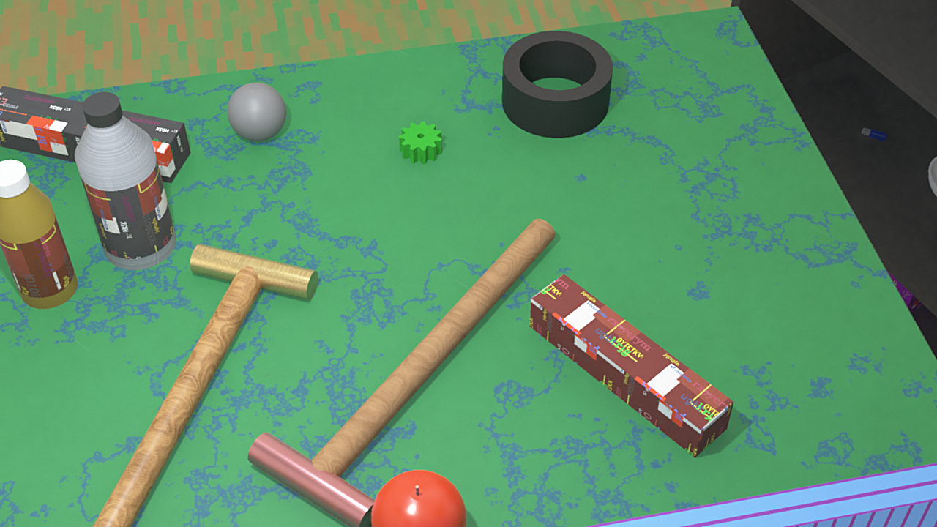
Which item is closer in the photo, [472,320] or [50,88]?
[472,320]

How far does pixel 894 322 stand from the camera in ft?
3.65

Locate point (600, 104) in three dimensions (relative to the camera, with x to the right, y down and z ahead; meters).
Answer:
(0.129, -0.156, 1.262)

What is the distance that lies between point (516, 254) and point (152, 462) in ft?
1.17

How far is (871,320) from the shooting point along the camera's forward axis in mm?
1113

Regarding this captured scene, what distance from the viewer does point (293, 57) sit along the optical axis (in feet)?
8.66

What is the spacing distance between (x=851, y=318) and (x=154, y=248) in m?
0.61

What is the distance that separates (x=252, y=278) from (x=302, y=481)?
0.702ft

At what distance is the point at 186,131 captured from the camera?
127.8cm

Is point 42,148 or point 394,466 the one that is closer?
point 394,466

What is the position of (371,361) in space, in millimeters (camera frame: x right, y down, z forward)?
(-82, 83, 1085)

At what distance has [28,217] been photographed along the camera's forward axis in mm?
1051

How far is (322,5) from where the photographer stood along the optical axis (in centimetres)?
275.5

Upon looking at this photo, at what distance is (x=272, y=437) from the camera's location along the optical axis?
1.01 meters

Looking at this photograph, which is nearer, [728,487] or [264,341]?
[728,487]

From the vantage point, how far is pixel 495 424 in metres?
1.04

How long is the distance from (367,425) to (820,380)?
14.86 inches
